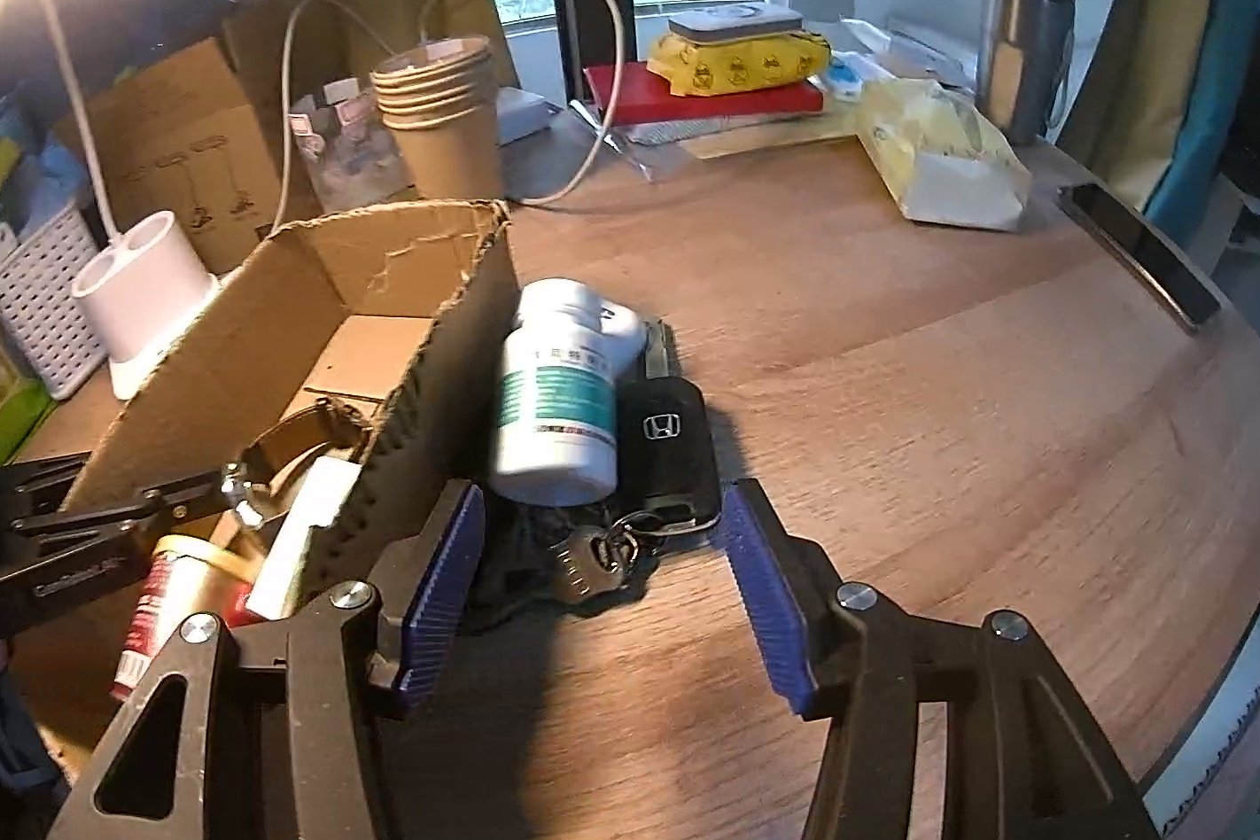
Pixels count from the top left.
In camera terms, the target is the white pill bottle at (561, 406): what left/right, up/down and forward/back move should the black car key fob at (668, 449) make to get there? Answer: 36 mm to the left, then 18 mm up, then 19 mm back.
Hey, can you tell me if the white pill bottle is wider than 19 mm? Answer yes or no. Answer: Yes.
